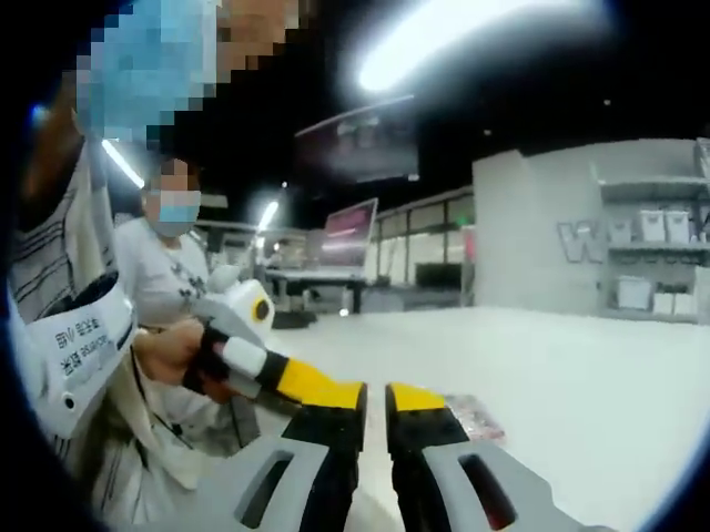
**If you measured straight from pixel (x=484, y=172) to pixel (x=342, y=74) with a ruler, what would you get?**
Roughly 2.19 m.

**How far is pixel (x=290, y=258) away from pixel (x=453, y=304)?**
Roughly 3.74 m.

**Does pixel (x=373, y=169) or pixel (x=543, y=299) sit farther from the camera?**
Pixel (x=543, y=299).

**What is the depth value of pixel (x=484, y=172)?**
Roughly 2.71 m.

